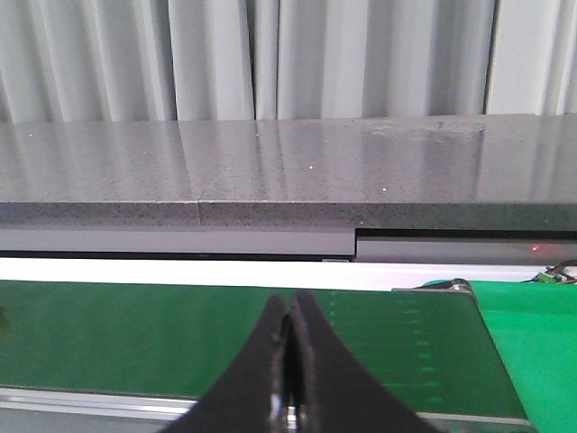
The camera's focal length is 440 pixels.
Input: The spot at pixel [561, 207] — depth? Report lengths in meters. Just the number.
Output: 0.57
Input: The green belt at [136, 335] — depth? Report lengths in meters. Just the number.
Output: 0.39
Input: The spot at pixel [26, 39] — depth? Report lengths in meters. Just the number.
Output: 1.23
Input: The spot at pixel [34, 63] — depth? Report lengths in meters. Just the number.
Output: 1.27
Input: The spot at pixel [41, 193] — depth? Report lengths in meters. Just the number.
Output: 0.68
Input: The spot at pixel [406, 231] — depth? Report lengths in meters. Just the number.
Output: 0.64
